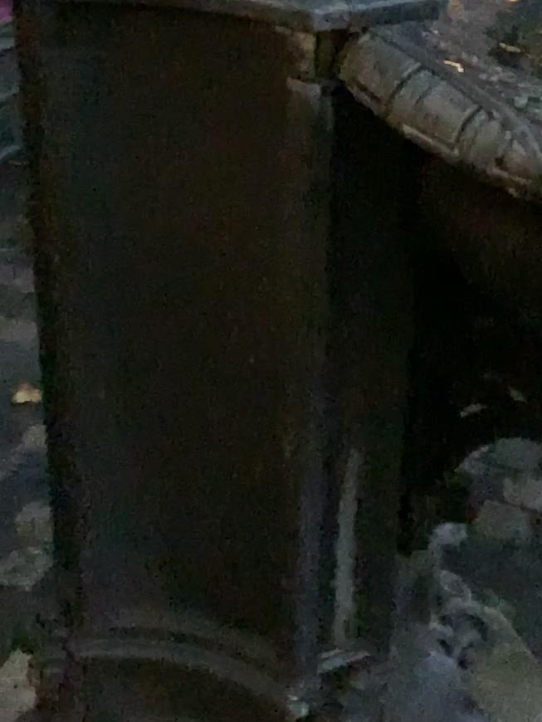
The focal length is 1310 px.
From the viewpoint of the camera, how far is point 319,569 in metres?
1.20

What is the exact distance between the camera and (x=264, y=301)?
3.57 ft

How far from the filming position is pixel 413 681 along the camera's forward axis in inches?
59.7

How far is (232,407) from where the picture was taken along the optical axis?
3.81 ft

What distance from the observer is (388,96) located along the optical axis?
885 mm

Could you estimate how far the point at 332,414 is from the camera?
3.69 feet

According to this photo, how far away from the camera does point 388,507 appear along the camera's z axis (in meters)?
1.26

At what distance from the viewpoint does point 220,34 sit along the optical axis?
1.00 metres
